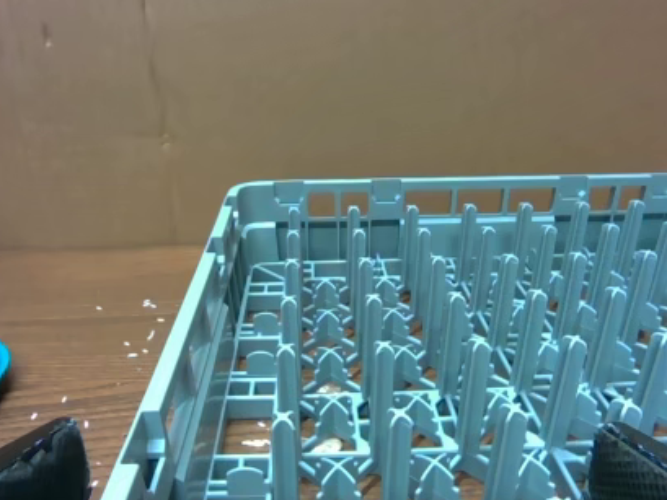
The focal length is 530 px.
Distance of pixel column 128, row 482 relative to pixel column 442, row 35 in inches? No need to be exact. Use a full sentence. The vector from pixel column 442, row 35 to pixel column 128, row 482 has a length of 20 in.
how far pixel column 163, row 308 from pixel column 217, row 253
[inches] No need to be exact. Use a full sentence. Taking depth into account, pixel column 163, row 308 and pixel column 217, row 253 are 6 in apart.
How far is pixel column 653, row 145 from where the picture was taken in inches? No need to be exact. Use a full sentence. The estimated depth of pixel column 653, row 145 from the camera is 24 in.
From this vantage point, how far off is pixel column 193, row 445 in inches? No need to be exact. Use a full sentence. Pixel column 193, row 445 appears at a camera distance of 10 in.
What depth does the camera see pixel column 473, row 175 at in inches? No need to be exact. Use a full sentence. The distance from the camera to pixel column 473, row 175 comes out to 24 in.
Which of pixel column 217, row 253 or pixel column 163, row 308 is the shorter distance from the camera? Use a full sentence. Out of pixel column 217, row 253 and pixel column 163, row 308, closest to the camera is pixel column 217, row 253.
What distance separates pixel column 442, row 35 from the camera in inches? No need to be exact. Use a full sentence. Relative to the camera, pixel column 442, row 35 sits at a depth of 22 in.
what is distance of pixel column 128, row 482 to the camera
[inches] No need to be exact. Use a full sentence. The z-distance from the camera to pixel column 128, row 482 is 7 in.
